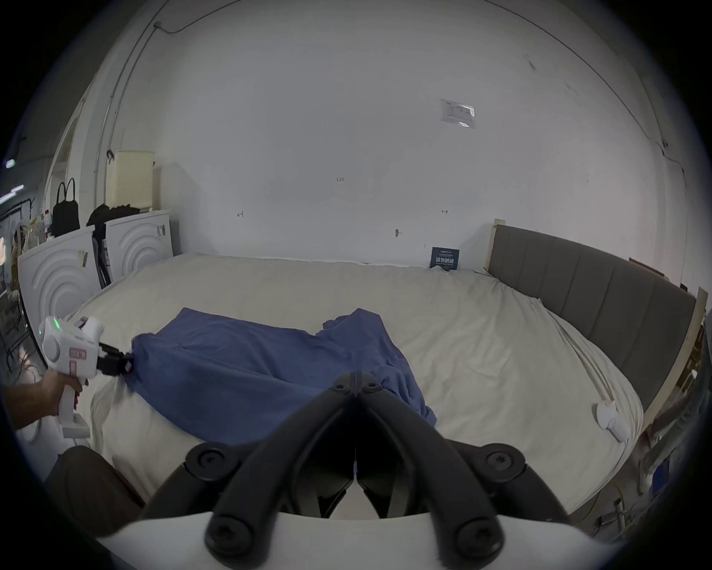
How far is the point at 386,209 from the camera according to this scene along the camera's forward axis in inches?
44.89

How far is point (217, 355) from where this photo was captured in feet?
1.197

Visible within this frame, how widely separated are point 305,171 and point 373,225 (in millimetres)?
513

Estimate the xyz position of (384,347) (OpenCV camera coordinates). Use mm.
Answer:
(61, 134, 435)

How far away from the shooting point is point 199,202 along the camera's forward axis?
1.165 meters

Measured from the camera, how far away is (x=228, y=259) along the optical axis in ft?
3.486

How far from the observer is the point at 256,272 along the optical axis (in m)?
0.876

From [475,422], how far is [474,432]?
0.071ft

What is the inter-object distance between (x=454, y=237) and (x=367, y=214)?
0.543 meters

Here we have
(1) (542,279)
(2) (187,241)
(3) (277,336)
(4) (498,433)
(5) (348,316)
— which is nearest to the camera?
(4) (498,433)

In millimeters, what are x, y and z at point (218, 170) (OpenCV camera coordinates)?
(-928, -777, 1084)

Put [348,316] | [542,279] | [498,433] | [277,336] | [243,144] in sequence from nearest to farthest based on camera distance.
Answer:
[498,433] → [277,336] → [348,316] → [542,279] → [243,144]

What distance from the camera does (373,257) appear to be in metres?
1.240

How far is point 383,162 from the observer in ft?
3.433

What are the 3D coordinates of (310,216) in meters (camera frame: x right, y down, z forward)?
(-0.268, -0.401, 1.176)

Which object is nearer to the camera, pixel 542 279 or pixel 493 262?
pixel 542 279

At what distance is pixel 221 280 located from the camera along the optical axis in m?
0.750

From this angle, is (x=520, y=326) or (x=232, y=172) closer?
(x=520, y=326)

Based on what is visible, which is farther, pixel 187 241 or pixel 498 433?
pixel 187 241

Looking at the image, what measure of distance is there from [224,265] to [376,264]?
33.56 inches

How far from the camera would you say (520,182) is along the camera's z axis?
3.244ft

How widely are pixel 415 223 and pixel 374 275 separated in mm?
455

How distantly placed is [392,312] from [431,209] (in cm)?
79.3
